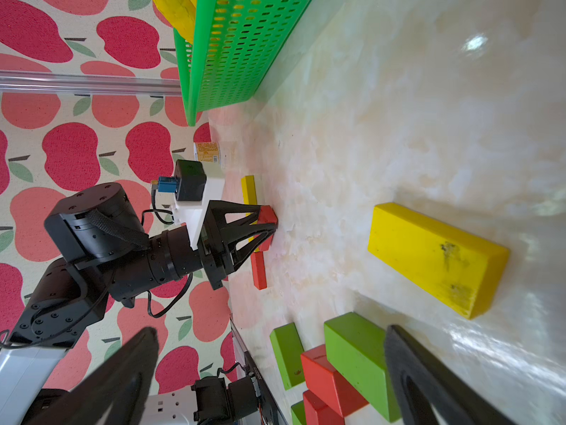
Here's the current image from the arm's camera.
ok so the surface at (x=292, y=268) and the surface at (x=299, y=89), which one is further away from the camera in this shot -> The surface at (x=292, y=268)
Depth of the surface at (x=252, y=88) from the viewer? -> About 317 mm
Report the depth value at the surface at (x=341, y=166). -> About 193 mm
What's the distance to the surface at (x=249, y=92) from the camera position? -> About 327 mm
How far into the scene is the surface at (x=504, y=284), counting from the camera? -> About 110 mm
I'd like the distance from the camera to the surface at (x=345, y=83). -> About 177 mm
